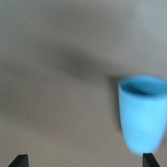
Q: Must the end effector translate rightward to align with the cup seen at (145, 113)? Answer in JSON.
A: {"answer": true}
